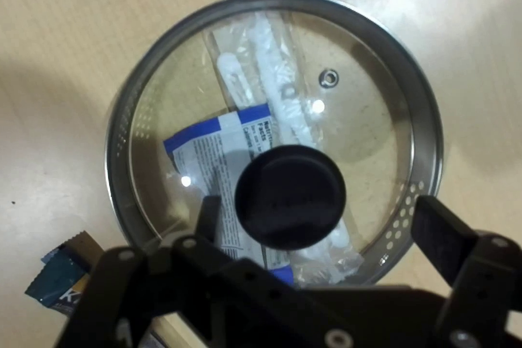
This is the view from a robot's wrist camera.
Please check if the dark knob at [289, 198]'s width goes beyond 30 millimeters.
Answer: yes
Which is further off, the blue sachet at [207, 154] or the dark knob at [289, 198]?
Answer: the blue sachet
